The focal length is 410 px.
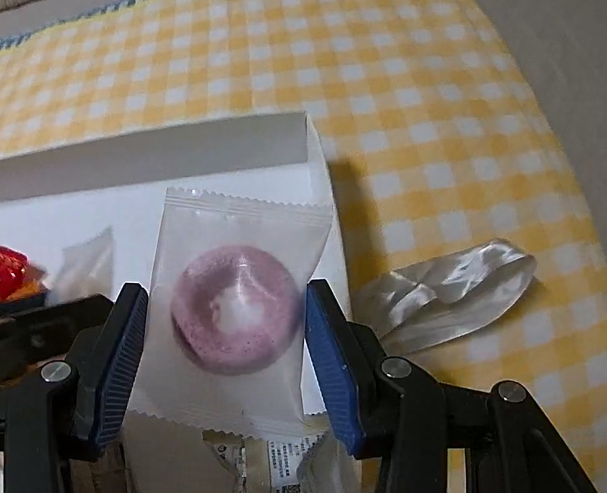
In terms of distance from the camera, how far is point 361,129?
277 mm

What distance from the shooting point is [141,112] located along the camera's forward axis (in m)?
0.298

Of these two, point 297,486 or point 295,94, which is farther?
point 295,94

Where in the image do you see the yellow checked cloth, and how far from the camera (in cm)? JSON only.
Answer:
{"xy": [362, 52], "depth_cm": 31.0}

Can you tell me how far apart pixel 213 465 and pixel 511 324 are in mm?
176

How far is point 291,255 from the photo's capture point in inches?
5.01

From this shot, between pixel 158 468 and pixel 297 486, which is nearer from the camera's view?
pixel 297 486

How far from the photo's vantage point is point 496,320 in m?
0.211

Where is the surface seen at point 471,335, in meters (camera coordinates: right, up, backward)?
(0.094, -0.051, -0.210)

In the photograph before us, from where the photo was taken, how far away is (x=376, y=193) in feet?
0.835

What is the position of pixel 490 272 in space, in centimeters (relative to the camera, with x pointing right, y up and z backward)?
(10.2, -1.7, -20.5)

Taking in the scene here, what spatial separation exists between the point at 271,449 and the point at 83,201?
8.37 inches

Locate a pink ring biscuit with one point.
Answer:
[239,316]

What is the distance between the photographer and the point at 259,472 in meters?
0.162

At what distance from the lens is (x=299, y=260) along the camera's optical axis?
12.7cm

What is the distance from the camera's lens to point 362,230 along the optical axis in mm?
245

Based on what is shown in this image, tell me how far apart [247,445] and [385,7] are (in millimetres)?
370

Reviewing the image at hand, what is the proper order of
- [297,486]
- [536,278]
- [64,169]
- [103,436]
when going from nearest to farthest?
[103,436]
[297,486]
[536,278]
[64,169]

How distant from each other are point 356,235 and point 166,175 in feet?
0.435
